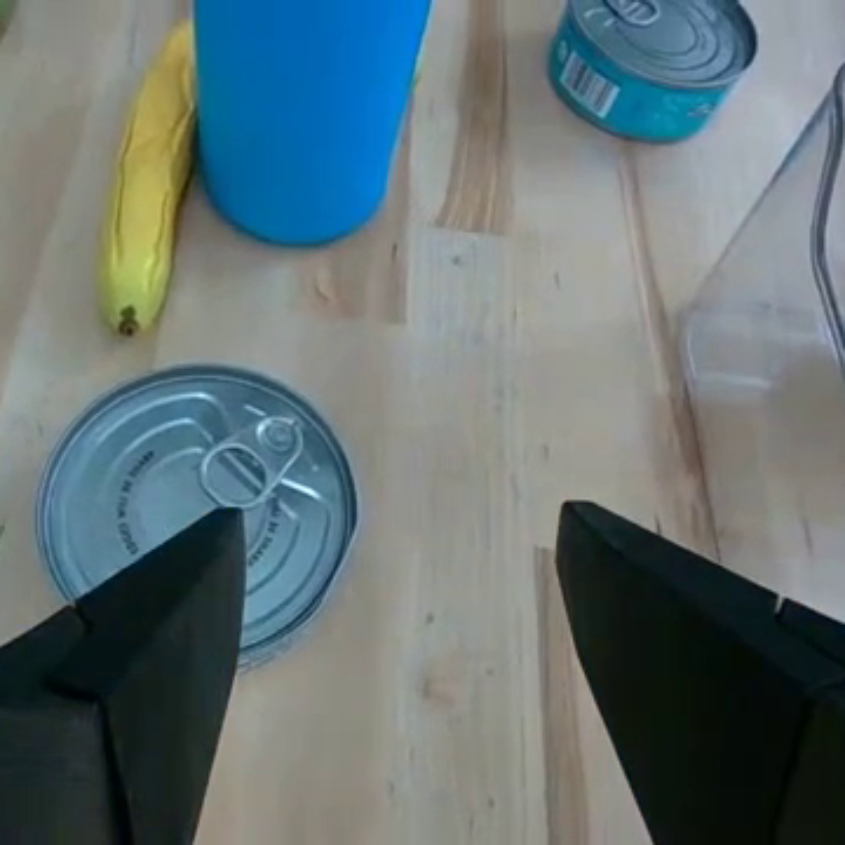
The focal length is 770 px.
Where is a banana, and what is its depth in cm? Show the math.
Location: (153, 165)
Edge pixels: (116, 170), (185, 183)
Apparent span = √((185 − 116)² + (183 − 170)²) = 70 px
Physical span ≈ 2.3 cm
Depth = focal length × physical span / apparent span = 770 × 2.3 / 70 = 25.3 cm
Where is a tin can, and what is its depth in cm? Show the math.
Location: (200, 437)
Edge pixels: (57, 444), (343, 557)
Apparent span = √((343 − 57)² + (557 − 444)²) = 308 px
Physical span ≈ 8.4 cm
Depth = focal length × physical span / apparent span = 770 × 8.4 / 308 = 21.0 cm
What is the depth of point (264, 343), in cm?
26.9
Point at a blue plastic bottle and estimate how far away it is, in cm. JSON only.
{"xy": [306, 59], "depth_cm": 21.6}
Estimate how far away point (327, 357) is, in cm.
27.0
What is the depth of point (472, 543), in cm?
24.5
